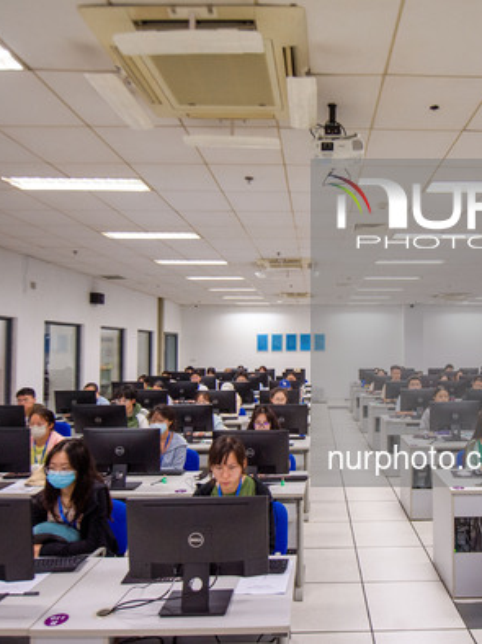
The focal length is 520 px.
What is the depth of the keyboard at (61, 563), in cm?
244.3
